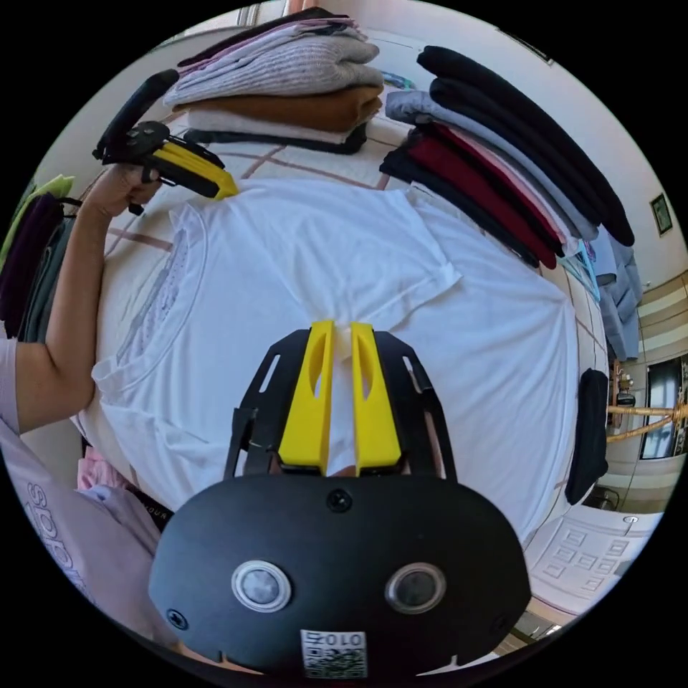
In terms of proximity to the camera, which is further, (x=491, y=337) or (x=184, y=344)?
(x=491, y=337)

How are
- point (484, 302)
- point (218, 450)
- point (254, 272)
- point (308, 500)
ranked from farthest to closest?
point (484, 302), point (254, 272), point (218, 450), point (308, 500)

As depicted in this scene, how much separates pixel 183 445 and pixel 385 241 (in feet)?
1.134

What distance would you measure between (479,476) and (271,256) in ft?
1.327

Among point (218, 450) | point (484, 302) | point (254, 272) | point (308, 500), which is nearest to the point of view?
point (308, 500)

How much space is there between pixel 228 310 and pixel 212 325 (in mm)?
24

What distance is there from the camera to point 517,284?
28.3 centimetres

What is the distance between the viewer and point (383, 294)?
22.5 cm

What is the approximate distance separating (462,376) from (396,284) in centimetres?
14.4

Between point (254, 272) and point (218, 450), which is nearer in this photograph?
point (218, 450)

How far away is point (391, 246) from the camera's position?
0.238 metres

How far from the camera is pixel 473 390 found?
9.09 inches

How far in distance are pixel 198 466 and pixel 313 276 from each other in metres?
0.248

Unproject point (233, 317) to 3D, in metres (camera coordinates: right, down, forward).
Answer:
(-0.118, -0.036, 0.197)

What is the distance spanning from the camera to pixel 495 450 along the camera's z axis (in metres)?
0.227

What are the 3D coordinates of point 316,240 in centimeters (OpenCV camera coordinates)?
(-3.3, -13.6, 22.3)

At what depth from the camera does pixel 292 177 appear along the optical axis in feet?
0.805

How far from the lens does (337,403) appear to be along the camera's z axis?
0.669ft

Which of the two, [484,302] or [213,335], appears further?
[484,302]

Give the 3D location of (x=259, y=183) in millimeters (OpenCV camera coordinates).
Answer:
(-129, -258, 228)

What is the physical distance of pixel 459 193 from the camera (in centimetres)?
26.2

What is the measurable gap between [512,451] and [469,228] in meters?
0.389

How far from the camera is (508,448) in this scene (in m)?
0.232
